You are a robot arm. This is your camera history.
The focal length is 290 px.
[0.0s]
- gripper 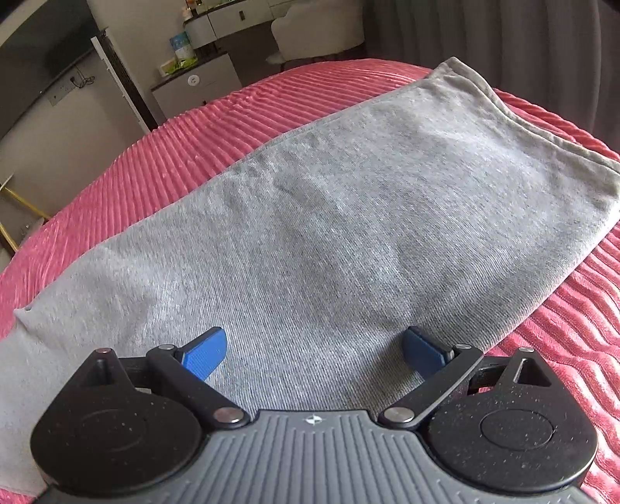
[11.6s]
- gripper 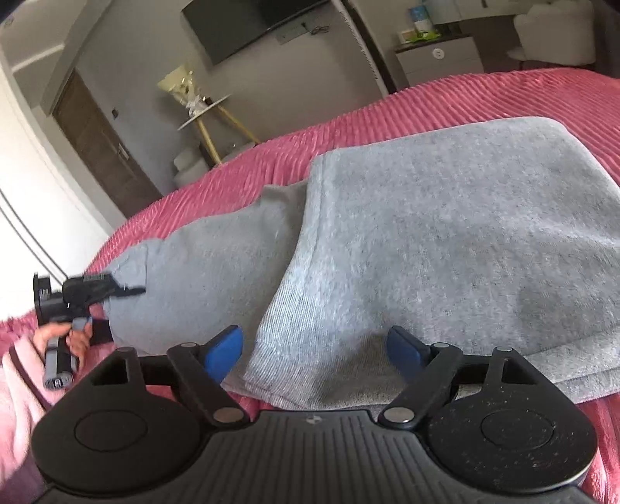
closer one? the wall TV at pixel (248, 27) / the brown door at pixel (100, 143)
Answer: Looks like the wall TV.
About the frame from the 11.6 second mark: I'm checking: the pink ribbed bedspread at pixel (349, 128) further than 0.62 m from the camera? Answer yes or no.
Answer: no
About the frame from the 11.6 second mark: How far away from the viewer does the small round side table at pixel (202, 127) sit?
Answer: I'd estimate 1.664 m.
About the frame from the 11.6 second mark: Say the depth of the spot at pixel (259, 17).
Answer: About 1.314 m.
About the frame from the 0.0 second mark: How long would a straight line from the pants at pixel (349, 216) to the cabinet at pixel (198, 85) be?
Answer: Estimated: 1.381 m.
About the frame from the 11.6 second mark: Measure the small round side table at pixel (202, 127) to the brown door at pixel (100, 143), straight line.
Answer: Somewhere around 1.284 m.
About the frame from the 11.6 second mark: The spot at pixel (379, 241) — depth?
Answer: I'd say 0.190 m.
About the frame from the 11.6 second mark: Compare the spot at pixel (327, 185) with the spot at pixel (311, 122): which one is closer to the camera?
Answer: The spot at pixel (327, 185), it seems.
